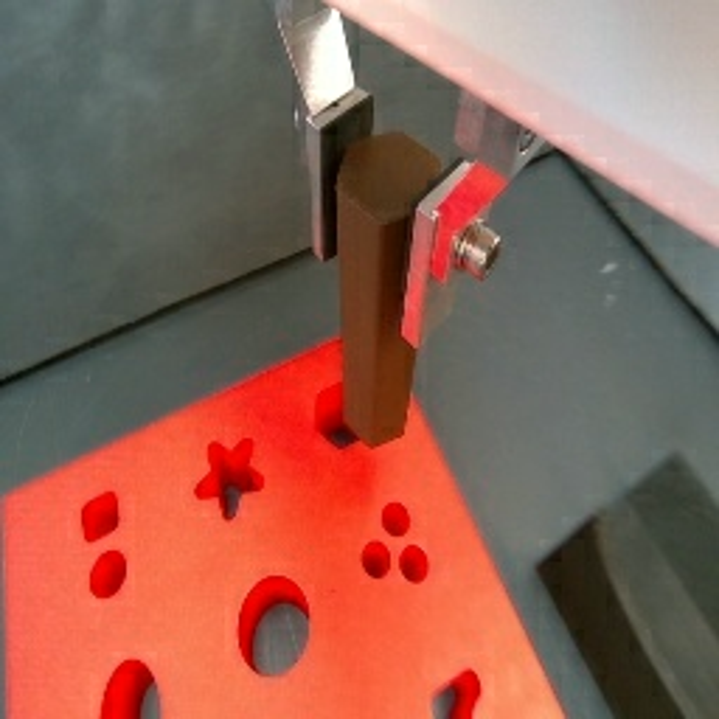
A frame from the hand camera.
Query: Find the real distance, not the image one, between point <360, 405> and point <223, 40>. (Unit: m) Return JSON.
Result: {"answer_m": 0.266}
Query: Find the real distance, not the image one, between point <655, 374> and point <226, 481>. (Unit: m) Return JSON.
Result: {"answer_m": 0.333}
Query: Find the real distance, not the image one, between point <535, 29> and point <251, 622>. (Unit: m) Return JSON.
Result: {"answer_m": 0.242}
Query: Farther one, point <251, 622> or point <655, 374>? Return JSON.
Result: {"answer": "point <655, 374>"}
